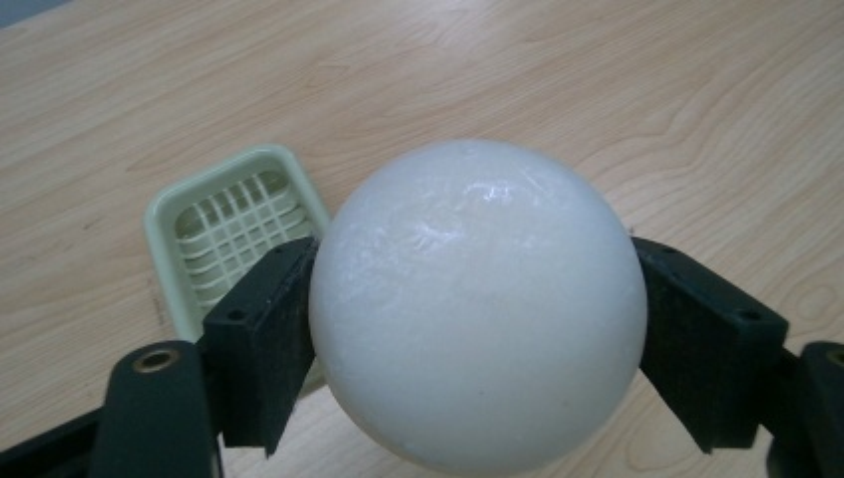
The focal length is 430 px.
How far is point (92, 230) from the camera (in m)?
0.253
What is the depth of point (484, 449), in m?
0.070
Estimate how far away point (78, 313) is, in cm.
23.2
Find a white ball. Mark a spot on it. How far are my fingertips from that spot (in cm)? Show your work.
Where the fingertips would meet: pixel (459, 267), depth ≈ 11.4 cm
White ball: pixel (478, 311), depth ≈ 7.0 cm
Forward = object depth - fingertip depth = 7.0 - 11.4 = -4.4 cm
Right of the fingertips ≈ 0.0 cm
Down from the fingertips ≈ 0.4 cm
Total distance = sqrt(forward^2 + right^2 + down^2) = sqrt((-4.4)^2 + 0.0^2 + 0.4^2) = 4.4 cm
